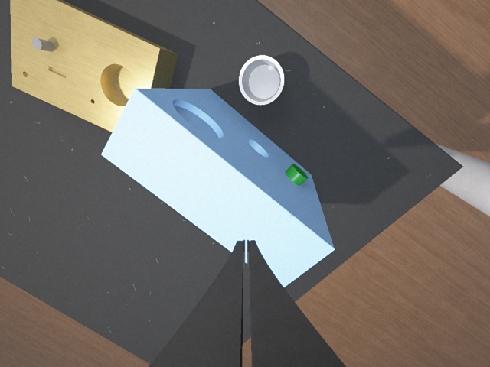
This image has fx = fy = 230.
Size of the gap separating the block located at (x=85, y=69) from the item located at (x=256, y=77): 99 mm
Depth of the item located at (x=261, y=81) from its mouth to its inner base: 43 mm
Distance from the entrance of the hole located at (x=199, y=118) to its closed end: 7 mm
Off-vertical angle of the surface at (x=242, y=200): 90 deg
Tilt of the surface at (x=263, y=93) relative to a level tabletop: 1 deg
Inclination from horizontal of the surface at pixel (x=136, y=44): 0 deg
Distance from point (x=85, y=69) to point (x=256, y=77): 220 mm
